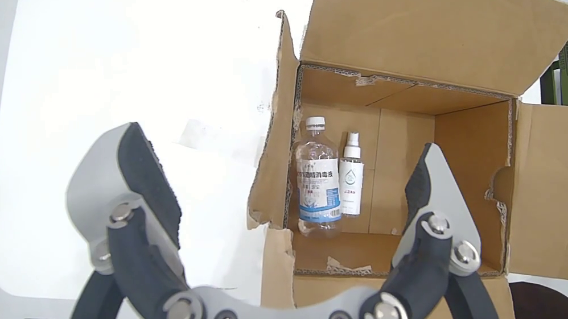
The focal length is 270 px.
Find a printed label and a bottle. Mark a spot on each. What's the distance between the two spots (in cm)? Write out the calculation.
Printed label: pixel (319, 203), depth ≈ 39.1 cm
Bottle: pixel (316, 155), depth ≈ 40.2 cm
Gap across the image ≈ 6.9 cm
Depth gap = 40.2 - 39.1 = 1.1 cm
Straight-line distance = sqrt(gap across the image^2 + depth gap^2) = sqrt(6.9^2 + 1.1^2) = 7.0 cm
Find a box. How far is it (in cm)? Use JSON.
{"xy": [412, 53], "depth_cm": 30.3}
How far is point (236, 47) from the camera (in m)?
0.460
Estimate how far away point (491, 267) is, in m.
0.349
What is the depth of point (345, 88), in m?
0.384
